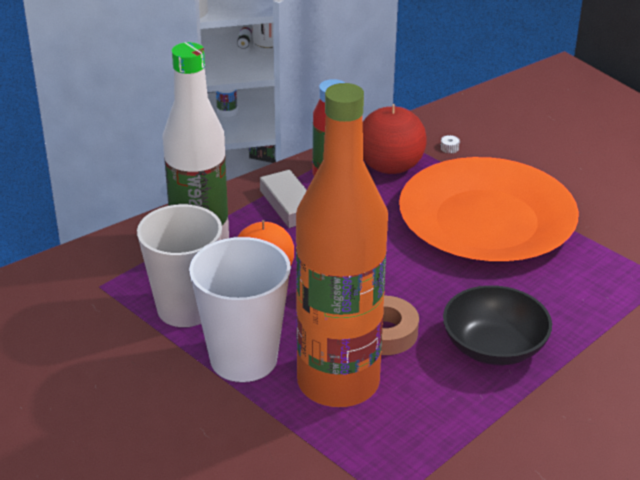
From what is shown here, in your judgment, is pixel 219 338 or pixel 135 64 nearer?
pixel 219 338

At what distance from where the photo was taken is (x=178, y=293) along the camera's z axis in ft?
3.779

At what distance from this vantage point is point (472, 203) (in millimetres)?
1344

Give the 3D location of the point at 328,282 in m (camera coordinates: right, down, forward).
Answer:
(0.007, 0.035, 1.015)

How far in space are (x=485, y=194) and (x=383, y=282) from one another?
34.7 cm

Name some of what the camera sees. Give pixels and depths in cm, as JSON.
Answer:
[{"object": "plate", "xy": [488, 209], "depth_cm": 133.5}, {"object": "cup", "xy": [175, 268], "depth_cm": 112.9}]

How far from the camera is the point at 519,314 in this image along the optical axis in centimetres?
118.2

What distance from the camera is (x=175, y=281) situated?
114.1cm

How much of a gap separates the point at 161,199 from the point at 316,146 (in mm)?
1150

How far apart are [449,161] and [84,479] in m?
0.567

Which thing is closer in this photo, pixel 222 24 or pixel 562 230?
pixel 562 230

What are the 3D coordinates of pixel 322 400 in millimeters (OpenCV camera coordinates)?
(2, 143, 1099)

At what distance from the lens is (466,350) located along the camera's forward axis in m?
1.121

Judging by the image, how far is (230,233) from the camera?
1304mm

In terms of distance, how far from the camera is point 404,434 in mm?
1074

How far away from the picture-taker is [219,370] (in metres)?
1.126

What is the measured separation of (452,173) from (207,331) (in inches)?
15.77

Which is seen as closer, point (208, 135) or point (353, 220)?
point (353, 220)
